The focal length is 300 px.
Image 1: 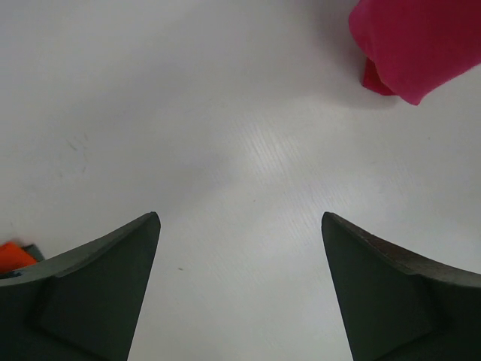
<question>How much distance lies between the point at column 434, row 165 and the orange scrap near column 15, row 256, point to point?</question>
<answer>roughly 0.554 m</answer>
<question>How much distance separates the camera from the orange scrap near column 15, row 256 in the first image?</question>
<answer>roughly 0.348 m</answer>
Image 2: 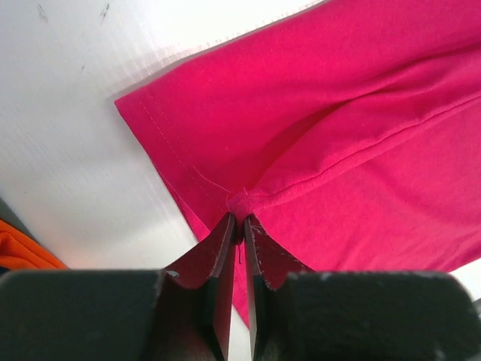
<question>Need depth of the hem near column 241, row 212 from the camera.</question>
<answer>roughly 0.149 m</answer>
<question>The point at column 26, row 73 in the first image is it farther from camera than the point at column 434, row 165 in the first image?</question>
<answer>no</answer>
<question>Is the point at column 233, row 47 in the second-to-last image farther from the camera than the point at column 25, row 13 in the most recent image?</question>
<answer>yes</answer>
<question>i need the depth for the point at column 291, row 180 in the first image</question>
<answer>roughly 0.390 m</answer>
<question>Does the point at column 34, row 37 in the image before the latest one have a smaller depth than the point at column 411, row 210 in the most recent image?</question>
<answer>no</answer>
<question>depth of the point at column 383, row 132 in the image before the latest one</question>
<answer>roughly 0.392 m</answer>
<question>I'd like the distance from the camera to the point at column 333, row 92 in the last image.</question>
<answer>roughly 0.197 m</answer>
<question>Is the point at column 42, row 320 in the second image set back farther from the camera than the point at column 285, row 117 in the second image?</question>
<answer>no</answer>
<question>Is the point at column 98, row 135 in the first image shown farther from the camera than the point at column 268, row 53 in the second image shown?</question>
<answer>yes</answer>
